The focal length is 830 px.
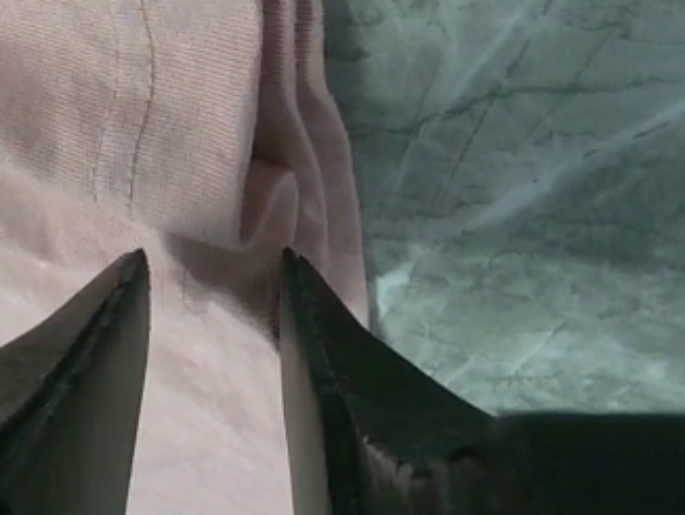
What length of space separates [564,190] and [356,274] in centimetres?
4.6

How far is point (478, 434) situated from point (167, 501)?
27.6 cm

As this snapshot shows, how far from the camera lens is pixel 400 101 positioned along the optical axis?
0.416 feet

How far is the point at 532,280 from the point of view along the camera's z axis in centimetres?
15.0

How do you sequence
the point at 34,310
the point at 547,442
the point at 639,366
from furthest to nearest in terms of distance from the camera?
1. the point at 34,310
2. the point at 639,366
3. the point at 547,442

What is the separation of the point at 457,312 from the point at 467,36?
0.07 m

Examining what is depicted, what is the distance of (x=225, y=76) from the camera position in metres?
0.12

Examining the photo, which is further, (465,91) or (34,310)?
(34,310)

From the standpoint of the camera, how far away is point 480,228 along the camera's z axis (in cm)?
14.3

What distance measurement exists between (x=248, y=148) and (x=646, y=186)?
0.06m

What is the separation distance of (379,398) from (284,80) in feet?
0.18

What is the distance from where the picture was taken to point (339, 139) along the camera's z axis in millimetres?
132

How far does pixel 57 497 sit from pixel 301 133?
0.07 m

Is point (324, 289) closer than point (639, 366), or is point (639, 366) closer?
point (324, 289)

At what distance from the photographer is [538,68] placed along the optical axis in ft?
0.37

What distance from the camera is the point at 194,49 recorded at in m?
0.12

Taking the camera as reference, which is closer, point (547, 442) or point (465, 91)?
point (547, 442)

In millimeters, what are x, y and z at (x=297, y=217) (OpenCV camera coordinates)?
(-8, -7, 144)

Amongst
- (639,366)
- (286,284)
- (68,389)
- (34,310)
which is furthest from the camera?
(34,310)

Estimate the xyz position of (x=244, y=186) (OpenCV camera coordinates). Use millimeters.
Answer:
(-16, -11, 131)

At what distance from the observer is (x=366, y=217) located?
0.15 m

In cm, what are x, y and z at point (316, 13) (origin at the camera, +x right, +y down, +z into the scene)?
(-0.4, -3.4, 11.4)

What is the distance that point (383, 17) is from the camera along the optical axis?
115 millimetres
